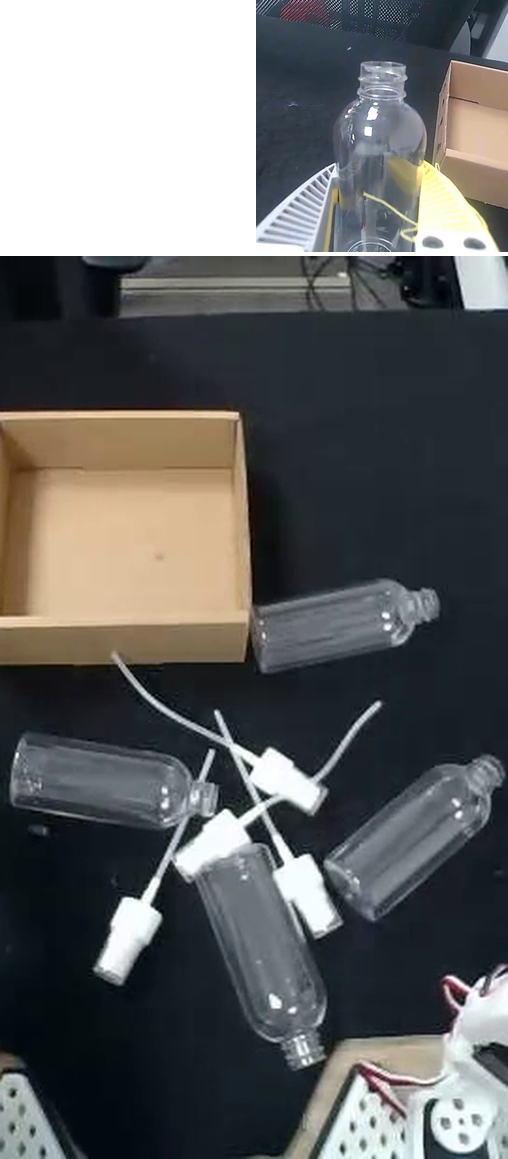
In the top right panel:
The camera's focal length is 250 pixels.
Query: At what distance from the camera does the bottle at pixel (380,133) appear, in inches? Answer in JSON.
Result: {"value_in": 3.7}
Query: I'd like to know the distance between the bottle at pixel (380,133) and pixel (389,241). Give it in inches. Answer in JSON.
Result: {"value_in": 1.9}
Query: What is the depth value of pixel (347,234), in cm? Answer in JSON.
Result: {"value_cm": 10.9}
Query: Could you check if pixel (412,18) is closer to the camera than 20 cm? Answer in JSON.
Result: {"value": false}
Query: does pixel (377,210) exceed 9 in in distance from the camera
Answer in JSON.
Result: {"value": false}
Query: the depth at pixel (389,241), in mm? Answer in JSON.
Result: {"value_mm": 106}
